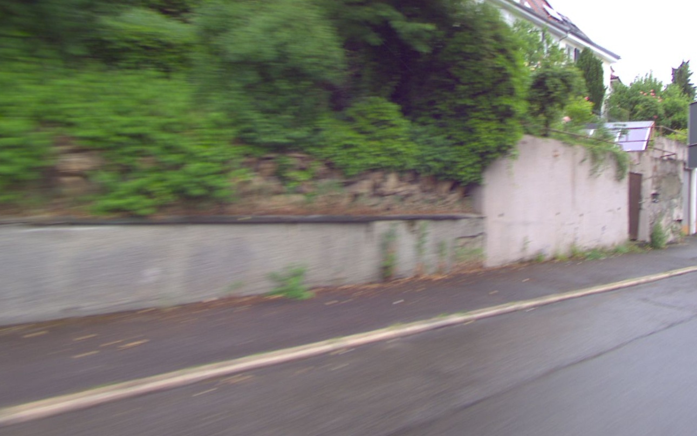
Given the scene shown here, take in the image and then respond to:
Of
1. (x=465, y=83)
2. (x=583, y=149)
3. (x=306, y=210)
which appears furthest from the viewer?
(x=583, y=149)

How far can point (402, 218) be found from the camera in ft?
28.7

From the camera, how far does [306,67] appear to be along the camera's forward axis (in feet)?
23.9

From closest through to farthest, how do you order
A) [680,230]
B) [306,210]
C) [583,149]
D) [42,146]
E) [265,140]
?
[42,146] < [265,140] < [306,210] < [583,149] < [680,230]

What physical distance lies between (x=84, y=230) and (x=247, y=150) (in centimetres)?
231

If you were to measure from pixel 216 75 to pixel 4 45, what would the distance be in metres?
3.30

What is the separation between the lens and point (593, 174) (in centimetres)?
1253

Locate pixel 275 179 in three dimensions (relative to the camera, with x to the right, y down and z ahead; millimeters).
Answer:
(-1037, -524, 7761)

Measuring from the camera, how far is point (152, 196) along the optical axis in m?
6.71

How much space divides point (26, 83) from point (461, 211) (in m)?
7.09

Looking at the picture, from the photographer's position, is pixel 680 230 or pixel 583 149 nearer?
pixel 583 149

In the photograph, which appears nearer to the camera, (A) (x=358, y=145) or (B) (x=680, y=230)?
(A) (x=358, y=145)

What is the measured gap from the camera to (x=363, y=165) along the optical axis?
8633 mm

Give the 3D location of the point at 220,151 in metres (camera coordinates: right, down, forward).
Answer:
(-1.66, -0.83, 7.10)

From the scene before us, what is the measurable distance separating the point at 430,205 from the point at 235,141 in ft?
12.7

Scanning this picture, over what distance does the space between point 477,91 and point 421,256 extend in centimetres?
312

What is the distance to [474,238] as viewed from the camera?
32.9 feet

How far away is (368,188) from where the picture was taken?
8.81m

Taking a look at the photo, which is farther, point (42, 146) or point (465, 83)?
point (465, 83)

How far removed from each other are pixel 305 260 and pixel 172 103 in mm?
2635

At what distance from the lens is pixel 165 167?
6.71m

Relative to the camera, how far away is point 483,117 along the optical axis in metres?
9.64

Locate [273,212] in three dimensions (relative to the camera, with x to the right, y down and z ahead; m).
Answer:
(-1.03, -0.07, 7.60)
